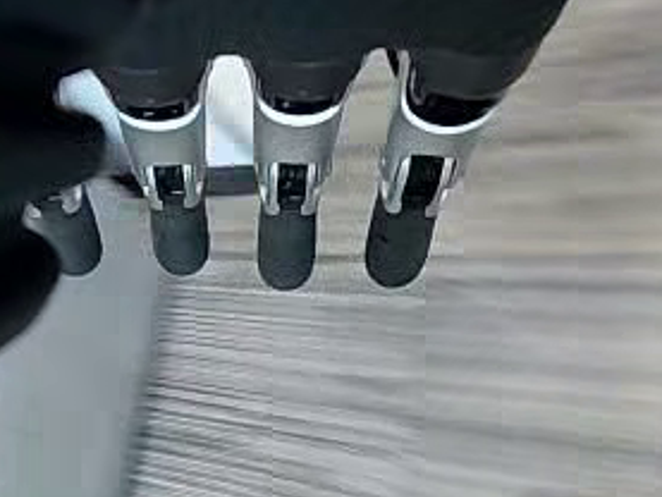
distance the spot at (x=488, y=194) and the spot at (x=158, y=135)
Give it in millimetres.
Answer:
Approximately 506 mm.
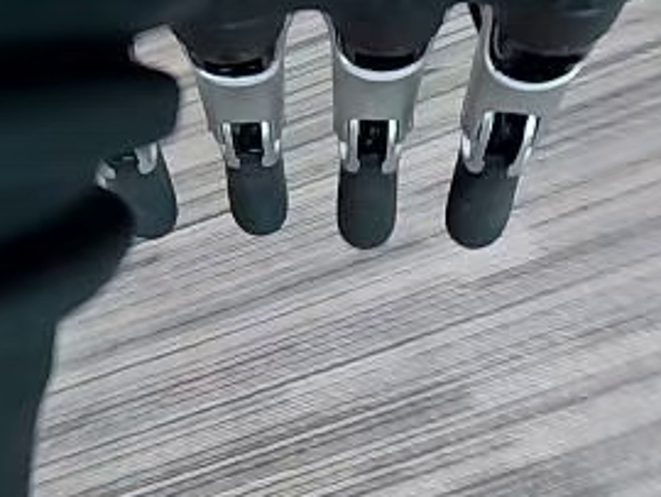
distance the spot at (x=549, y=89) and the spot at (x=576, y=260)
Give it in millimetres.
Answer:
Approximately 505 mm.
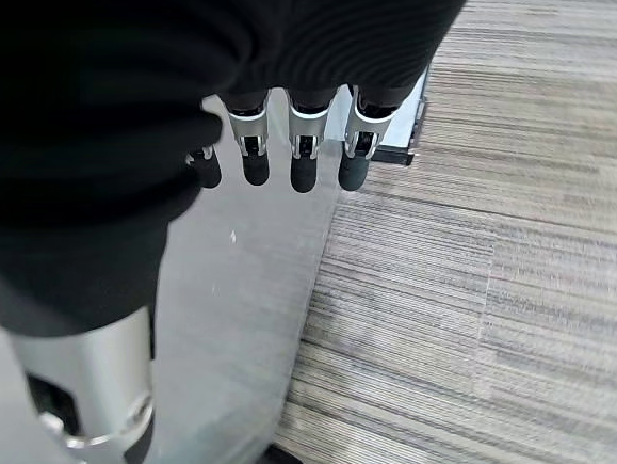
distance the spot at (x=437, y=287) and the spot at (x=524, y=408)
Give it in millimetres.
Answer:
Approximately 190 mm.
